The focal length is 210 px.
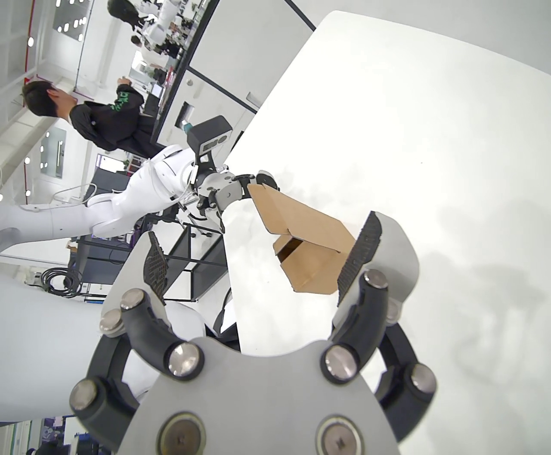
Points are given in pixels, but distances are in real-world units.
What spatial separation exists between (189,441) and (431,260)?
0.875 feet

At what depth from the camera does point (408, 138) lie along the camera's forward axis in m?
0.268

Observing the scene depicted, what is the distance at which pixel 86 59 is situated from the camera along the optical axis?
4.190 meters

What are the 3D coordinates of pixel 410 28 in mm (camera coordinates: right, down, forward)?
(232, -308, 296)

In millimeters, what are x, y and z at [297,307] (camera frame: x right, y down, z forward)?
(52, 146, 344)

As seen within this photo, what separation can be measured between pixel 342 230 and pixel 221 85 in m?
0.751

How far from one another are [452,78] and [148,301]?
1.275ft

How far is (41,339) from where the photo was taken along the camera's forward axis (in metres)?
0.318

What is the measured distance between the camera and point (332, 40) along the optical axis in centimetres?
43.6

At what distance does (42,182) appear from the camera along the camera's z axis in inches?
169.79

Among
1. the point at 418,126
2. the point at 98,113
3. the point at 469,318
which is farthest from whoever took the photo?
the point at 98,113

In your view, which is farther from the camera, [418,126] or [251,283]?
[251,283]

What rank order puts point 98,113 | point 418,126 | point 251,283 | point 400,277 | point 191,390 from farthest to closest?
point 98,113 → point 251,283 → point 418,126 → point 400,277 → point 191,390

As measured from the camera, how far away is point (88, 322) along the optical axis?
384 millimetres

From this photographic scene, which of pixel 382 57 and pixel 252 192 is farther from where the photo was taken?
pixel 382 57

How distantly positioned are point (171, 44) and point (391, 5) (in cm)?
160.0

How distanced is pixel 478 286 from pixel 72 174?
646.4 cm

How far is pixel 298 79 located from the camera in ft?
1.645

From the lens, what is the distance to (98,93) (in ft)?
15.423

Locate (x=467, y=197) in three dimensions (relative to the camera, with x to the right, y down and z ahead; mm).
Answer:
(215, -25, 205)

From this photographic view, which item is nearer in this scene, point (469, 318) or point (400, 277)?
point (400, 277)

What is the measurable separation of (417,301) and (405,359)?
7.61 inches

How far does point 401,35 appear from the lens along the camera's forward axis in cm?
30.6
